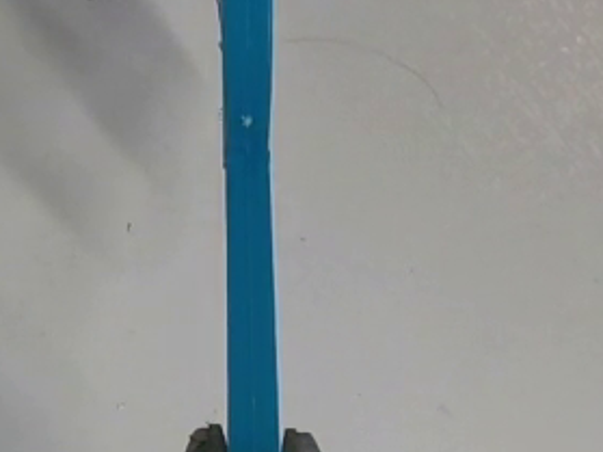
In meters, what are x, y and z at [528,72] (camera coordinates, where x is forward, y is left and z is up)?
(0.282, -0.073, 0.049)

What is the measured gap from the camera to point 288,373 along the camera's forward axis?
0.941ft

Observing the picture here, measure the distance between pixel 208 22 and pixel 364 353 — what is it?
11.9cm

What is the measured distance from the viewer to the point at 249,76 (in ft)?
0.47

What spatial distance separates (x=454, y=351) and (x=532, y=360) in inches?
1.11

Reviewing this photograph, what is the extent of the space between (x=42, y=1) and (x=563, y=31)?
0.537 feet

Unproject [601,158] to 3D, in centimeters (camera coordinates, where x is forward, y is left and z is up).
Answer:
(28.8, -10.0, 2.2)

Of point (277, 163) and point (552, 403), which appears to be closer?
point (277, 163)

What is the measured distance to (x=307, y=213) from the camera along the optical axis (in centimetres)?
28.1

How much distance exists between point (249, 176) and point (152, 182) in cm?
13.6

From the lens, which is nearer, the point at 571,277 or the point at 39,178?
the point at 39,178

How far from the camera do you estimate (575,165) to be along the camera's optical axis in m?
0.29

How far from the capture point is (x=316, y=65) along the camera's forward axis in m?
0.28

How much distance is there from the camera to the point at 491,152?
0.28 meters

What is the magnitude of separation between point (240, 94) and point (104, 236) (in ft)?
0.48

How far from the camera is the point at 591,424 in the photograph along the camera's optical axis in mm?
301

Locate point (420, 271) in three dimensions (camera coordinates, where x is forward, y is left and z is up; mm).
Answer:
(287, -40, -16)

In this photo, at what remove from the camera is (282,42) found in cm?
27.3

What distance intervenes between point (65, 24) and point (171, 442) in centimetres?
14.0

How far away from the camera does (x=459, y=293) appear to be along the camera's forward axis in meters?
0.29
